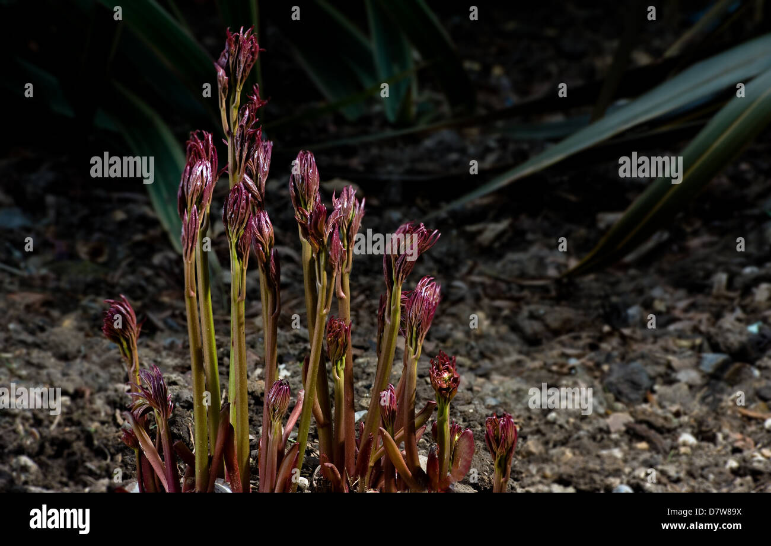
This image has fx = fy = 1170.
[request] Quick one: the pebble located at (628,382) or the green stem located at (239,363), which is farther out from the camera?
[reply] The pebble
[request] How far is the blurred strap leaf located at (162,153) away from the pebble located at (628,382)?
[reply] 19.2 inches
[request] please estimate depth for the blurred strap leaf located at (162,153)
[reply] 44.1 inches
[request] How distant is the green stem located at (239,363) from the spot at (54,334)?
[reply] 13.5 inches
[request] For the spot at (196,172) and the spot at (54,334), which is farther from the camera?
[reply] The spot at (54,334)
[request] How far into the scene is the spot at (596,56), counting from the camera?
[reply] 61.2 inches
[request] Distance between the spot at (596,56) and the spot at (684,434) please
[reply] 30.4 inches
